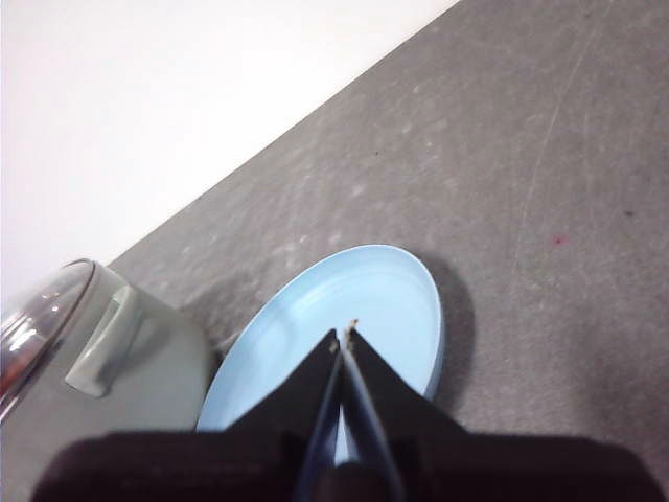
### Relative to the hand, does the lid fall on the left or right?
left

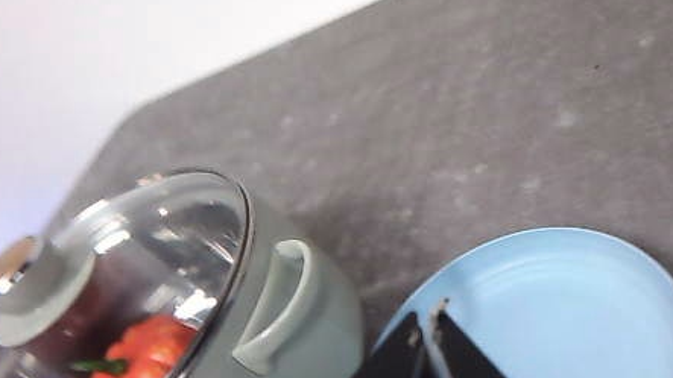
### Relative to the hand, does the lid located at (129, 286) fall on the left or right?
left

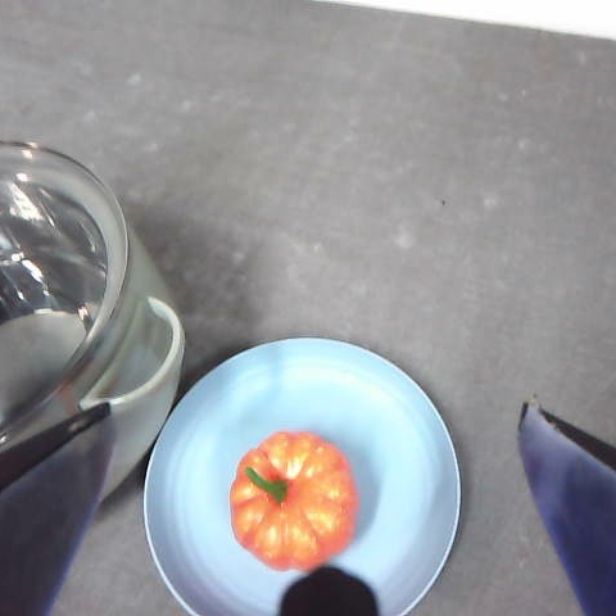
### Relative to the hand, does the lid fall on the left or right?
left

